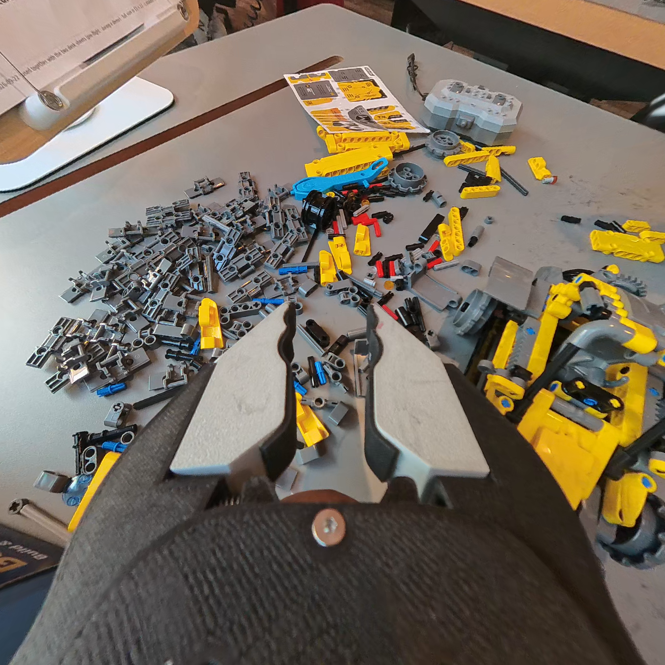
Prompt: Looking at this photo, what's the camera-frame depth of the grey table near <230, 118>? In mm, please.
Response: 336 millimetres

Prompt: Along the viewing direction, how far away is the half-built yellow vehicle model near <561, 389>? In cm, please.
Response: 14.1 centimetres

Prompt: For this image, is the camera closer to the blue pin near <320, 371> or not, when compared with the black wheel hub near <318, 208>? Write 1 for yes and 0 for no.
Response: 1

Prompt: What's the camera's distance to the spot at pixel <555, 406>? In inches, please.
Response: 5.6 inches

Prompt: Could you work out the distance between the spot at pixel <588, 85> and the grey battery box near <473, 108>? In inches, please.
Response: 10.0 inches

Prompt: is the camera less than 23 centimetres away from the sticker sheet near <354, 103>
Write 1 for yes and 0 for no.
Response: 0

